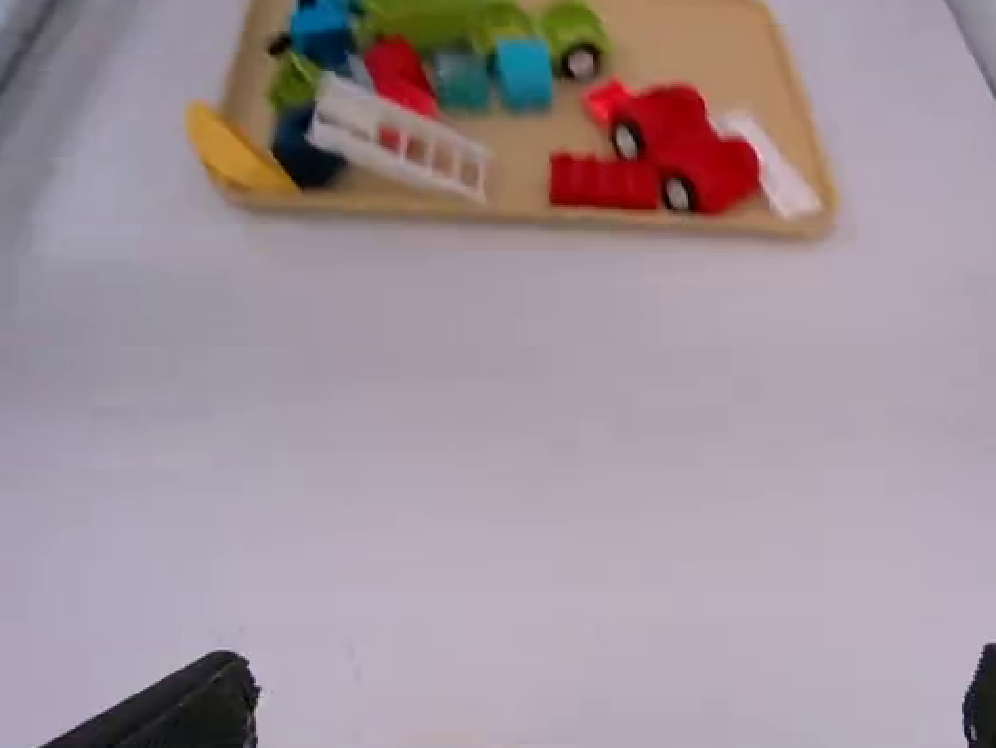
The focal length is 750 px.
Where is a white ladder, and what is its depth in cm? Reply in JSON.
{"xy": [408, 148], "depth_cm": 42.7}
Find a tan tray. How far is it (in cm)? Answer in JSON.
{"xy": [714, 39], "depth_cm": 56.8}
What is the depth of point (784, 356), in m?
0.419
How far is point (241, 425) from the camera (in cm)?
34.6
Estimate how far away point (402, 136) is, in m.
0.419
